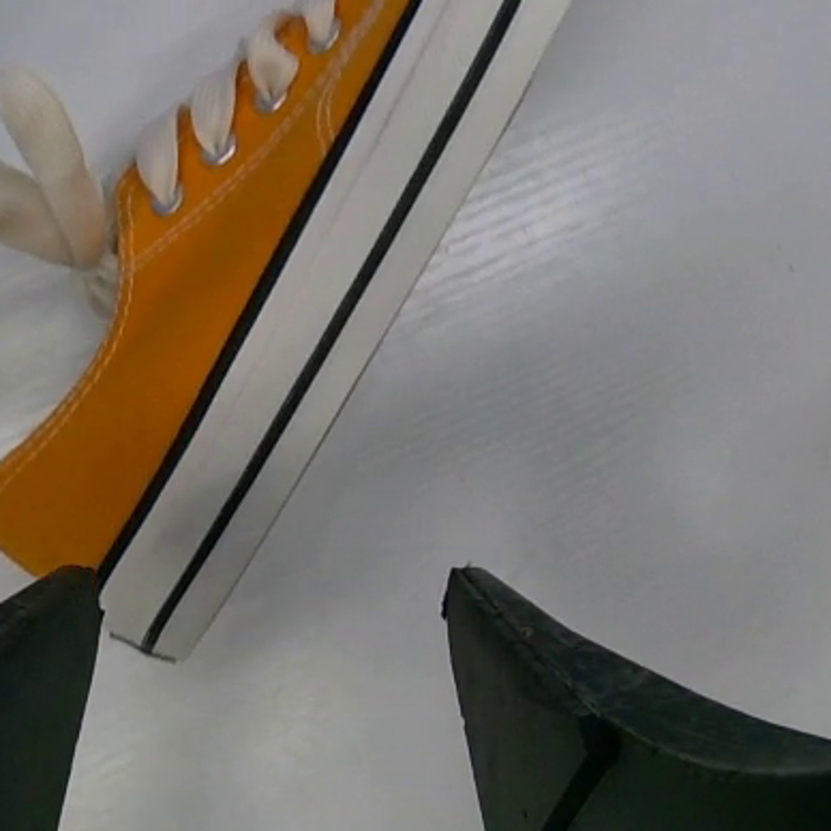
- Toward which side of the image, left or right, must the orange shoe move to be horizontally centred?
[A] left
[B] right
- [B]
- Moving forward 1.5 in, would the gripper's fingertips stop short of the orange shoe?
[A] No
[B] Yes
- [B]
